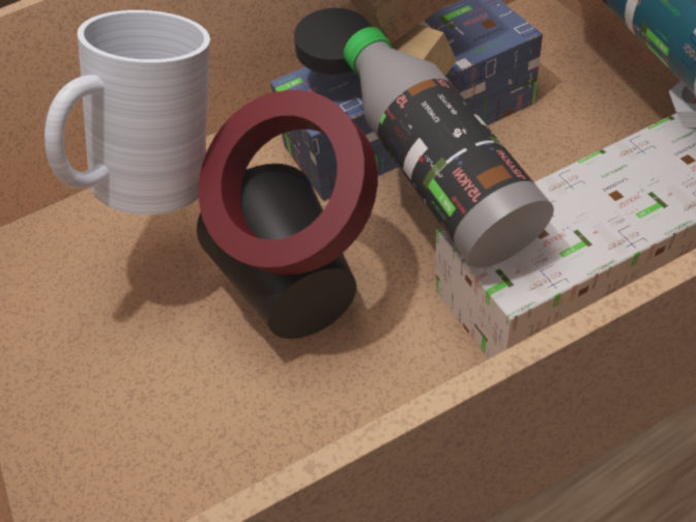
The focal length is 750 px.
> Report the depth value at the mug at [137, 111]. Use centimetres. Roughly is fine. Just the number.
40
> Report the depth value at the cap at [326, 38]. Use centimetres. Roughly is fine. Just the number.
52
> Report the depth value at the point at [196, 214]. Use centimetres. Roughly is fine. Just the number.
59
